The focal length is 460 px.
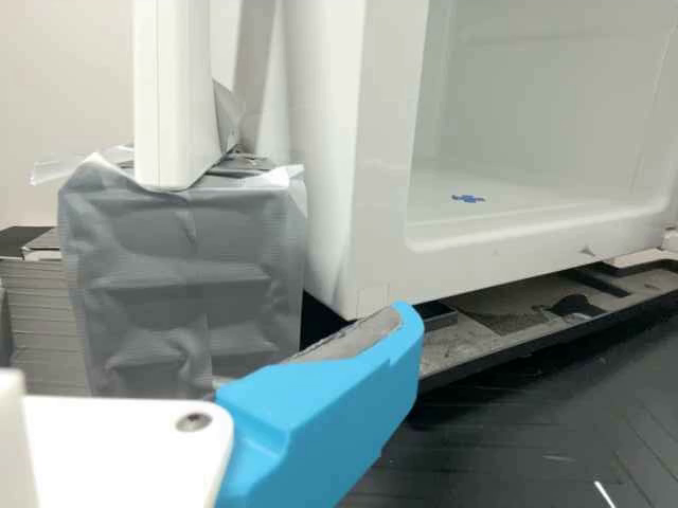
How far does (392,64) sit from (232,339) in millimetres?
139

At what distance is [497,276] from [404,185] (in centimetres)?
9.8

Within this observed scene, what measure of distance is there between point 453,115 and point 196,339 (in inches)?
14.99

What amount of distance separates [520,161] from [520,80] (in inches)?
2.84

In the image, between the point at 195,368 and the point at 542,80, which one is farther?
the point at 542,80

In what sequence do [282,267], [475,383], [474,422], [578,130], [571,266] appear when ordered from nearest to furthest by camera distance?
[282,267] < [474,422] < [475,383] < [571,266] < [578,130]

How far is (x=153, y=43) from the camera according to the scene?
0.563ft

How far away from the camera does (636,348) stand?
291 millimetres

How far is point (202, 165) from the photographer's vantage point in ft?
0.636

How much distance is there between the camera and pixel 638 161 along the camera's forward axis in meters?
0.346

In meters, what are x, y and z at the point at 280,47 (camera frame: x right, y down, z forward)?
(-0.034, -0.111, 0.249)

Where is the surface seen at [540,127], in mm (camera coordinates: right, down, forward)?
(173, -111, 409)

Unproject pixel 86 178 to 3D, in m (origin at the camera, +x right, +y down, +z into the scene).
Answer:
(-0.095, -0.028, 0.172)

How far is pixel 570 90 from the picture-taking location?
0.386 meters

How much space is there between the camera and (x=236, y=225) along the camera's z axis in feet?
0.626

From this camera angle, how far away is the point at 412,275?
0.241 m

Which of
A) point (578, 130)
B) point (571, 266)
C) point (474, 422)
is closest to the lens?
point (474, 422)

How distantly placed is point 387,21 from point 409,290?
12.7 cm

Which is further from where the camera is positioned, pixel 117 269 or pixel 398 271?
pixel 398 271

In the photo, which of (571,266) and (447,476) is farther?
(571,266)

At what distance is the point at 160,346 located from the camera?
0.201 metres

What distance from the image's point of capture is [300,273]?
204 millimetres

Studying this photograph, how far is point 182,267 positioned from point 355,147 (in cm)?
8.9
